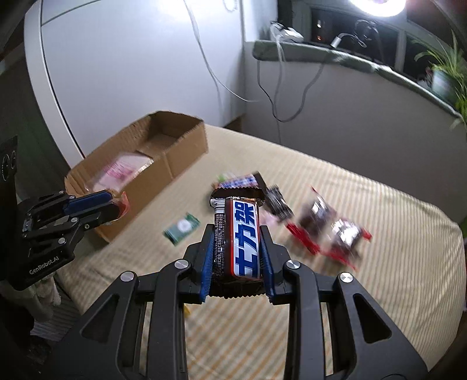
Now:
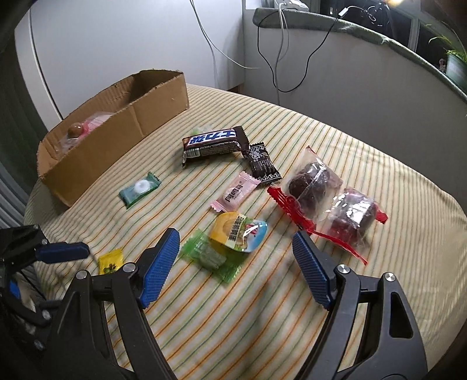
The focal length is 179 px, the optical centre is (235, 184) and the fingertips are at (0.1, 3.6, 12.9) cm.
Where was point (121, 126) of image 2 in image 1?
[155, 171]
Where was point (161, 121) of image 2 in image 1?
[186, 165]
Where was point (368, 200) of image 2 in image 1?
[356, 225]
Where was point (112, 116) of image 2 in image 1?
[150, 164]
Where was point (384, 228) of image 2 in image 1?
[371, 243]
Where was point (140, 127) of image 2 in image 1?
[171, 172]
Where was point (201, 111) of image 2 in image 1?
[220, 155]
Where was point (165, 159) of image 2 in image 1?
[198, 201]
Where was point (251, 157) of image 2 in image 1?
[269, 199]
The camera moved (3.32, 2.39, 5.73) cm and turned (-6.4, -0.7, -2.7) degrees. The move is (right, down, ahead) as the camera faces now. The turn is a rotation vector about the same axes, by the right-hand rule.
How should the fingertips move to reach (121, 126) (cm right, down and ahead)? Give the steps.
In image 1: (155, 171)
Lens distortion: too large to triangulate
Depth by eye: about 18.3 cm
Right of the camera: about -14.3 cm
Down from the camera: about -7.4 cm
Offset = (right, down, depth) - fingertips = (-14.3, -7.4, 18.3) - (0.1, 3.6, 12.9) = (-14.4, -11.0, 5.4) cm
Between the fingers? no
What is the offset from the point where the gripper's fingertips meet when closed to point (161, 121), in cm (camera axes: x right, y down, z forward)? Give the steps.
In image 1: (186, 165)
Lens distortion: too large to triangulate
Depth by eye: about 24.2 cm
Right of the camera: about -11.1 cm
Down from the camera: about -9.5 cm
Offset = (right, down, depth) - fingertips = (-11.1, -9.5, 24.2) - (0.1, 3.6, 12.9) = (-11.2, -13.1, 11.3) cm
Between the fingers? no
